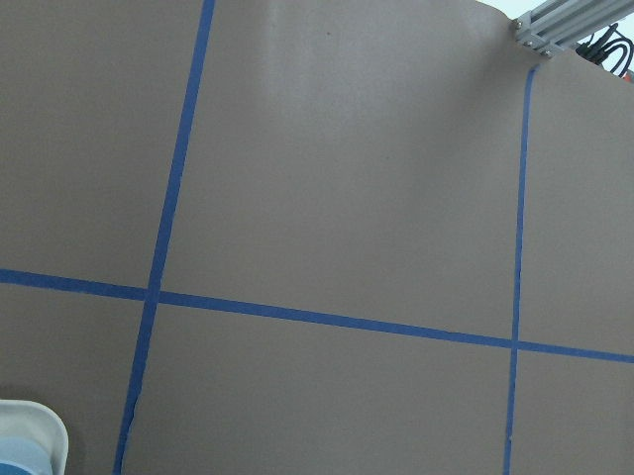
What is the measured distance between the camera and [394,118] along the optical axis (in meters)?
0.489

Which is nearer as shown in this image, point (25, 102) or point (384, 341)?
point (25, 102)

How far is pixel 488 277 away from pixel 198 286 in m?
0.323

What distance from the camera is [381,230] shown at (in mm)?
469

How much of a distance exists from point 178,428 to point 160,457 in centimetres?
2.4

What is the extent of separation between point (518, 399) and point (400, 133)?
32.8 cm

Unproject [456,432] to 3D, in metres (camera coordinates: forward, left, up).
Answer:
(0.482, -0.145, -0.202)

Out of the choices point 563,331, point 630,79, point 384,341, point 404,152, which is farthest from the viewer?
point 630,79

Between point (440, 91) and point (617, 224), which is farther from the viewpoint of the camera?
point (617, 224)

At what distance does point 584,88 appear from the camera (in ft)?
2.057

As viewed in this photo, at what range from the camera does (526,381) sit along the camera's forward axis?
0.530 meters

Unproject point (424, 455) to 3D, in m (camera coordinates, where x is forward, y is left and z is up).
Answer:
(0.463, -0.107, -0.217)

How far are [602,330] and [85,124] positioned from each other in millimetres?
634

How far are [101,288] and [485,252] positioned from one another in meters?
0.396

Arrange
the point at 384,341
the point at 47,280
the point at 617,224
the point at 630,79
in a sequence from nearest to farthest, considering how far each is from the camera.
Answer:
the point at 47,280 < the point at 384,341 < the point at 617,224 < the point at 630,79

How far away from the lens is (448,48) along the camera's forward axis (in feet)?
1.737

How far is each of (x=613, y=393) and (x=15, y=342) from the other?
665 millimetres

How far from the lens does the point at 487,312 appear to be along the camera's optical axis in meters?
0.516

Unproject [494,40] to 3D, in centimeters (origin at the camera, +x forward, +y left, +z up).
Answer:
(56.3, -21.7, 24.5)

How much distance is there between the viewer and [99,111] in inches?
14.52

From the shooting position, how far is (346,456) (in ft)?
1.403

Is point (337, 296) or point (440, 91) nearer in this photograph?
point (337, 296)

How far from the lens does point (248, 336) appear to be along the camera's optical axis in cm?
40.1
